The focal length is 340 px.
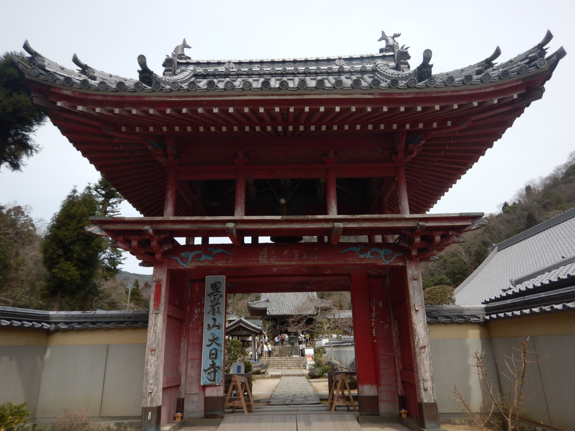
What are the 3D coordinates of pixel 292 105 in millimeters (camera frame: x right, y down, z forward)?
(89, -1779, 5590)

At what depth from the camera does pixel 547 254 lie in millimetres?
14484

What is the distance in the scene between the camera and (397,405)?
7.36m

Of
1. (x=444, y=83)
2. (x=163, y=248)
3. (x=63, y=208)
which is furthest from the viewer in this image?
(x=63, y=208)

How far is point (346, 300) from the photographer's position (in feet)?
129

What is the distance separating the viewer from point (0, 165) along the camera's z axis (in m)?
22.4

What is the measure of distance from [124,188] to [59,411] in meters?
4.98

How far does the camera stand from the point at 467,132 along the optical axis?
6484 millimetres

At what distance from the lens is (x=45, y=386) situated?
24.7 feet

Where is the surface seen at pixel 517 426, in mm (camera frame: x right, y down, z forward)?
(4594, 4228, 6895)

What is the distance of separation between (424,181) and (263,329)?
3263cm

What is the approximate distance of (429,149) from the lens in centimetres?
708

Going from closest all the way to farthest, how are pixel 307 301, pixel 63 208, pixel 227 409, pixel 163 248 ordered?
pixel 163 248
pixel 227 409
pixel 63 208
pixel 307 301

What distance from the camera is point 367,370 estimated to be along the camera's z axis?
760cm

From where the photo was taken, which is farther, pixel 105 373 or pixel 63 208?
pixel 63 208

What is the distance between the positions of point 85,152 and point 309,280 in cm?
564

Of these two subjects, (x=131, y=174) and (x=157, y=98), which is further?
(x=131, y=174)

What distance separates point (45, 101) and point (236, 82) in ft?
16.0

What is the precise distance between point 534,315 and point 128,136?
8.37m

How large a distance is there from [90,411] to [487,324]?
9056mm

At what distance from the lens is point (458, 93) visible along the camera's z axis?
551 centimetres

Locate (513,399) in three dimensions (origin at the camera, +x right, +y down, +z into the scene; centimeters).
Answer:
(467, 382, 713)

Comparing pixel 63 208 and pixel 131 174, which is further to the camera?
pixel 63 208
